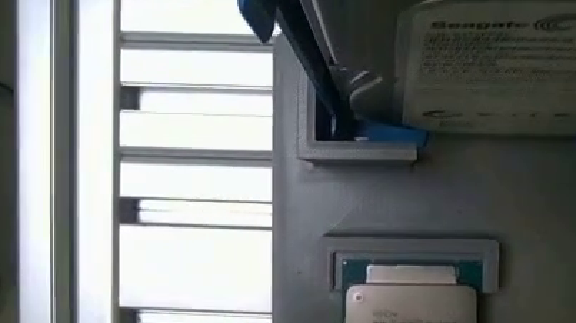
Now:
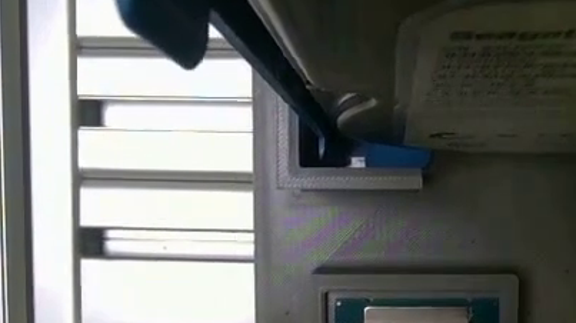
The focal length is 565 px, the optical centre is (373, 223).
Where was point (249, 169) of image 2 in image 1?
[268, 148]
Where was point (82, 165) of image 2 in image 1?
[122, 143]
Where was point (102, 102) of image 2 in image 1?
[140, 89]
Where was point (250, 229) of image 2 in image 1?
[268, 200]
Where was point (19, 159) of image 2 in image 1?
[67, 137]
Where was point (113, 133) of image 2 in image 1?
[151, 115]
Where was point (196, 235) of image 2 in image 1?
[221, 205]
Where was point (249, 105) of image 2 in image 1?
[269, 92]
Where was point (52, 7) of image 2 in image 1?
[100, 7]
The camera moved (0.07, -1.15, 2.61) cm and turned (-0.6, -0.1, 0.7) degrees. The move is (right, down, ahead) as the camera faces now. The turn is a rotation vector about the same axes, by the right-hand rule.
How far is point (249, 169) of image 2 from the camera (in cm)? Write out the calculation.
In image 1: (268, 148)
Lens distortion: small
Without the rotation = (268, 148) rotated by (0.6, 0.1, -0.7) degrees = (268, 143)
Parallax in y = 143 − 169 = -26 px
Pixels from centre = 143 − 223 = -80 px
Depth = (focal length × move down − pixels from centre × move ahead) / parallax = (565 × (-1.15) − (-80) × 2.61) / (-26) = (-649.75 − (-208.8)) / (-26) = -440.95 / (-26) = 17.0 cm
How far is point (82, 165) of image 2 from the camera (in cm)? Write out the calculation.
In image 1: (122, 143)
Lens distortion: small
Without the rotation = (122, 143) rotated by (0.6, 0.1, -0.7) degrees = (122, 140)
Parallax in x = 122 − 82 = 40 px
Pixels from centre = 122 − 373 = -251 px
Depth = (focal length × move right − pixels from centre × move ahead) / parallax = (565 × 0.07 − (-251) × 2.61) / 40 = (39.55 − (-655.11)) / 40 = 694.66 / 40 = 17.4 cm
